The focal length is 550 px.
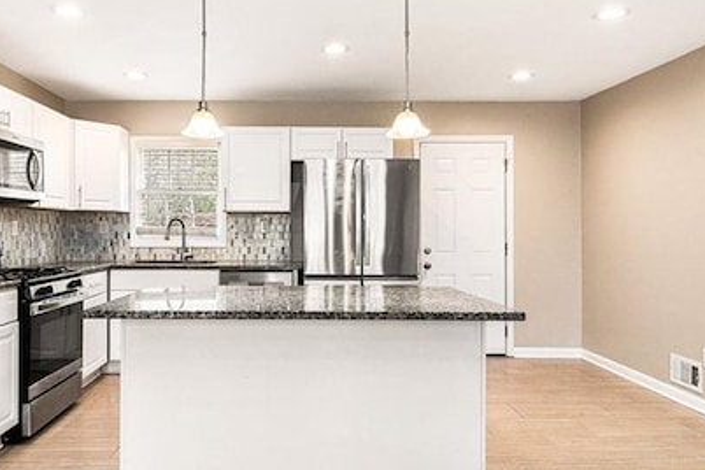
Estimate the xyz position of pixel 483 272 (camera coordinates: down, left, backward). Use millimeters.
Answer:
(360, -1212, -5344)

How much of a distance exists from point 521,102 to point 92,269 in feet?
13.6

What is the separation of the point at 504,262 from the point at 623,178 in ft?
4.00

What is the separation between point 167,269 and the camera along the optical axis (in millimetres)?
4388

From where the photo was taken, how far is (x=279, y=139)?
4851mm

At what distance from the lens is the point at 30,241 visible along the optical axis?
4.22 meters

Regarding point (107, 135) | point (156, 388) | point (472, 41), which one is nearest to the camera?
point (156, 388)

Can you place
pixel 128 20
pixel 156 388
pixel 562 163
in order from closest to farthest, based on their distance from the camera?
pixel 156 388 < pixel 128 20 < pixel 562 163

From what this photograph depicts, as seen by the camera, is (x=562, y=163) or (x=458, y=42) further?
(x=562, y=163)

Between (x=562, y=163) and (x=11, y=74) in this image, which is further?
(x=562, y=163)

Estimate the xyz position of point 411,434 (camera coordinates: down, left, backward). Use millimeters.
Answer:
(823, -234, -2288)

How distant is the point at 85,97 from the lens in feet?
15.9

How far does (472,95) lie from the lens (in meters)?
5.16

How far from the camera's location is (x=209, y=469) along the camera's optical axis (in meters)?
2.20

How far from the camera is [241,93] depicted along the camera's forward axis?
4.85 metres

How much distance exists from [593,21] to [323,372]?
8.80 ft

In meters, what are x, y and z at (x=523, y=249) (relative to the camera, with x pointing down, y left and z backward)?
(0.14, -1.59, -5.40)

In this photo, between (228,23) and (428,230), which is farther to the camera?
(428,230)

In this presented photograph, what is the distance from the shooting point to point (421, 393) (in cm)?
229

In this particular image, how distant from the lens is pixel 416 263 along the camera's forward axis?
4635 mm

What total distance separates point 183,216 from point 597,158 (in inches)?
151

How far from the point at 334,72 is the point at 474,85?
50.0 inches

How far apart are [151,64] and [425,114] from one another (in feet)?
8.44
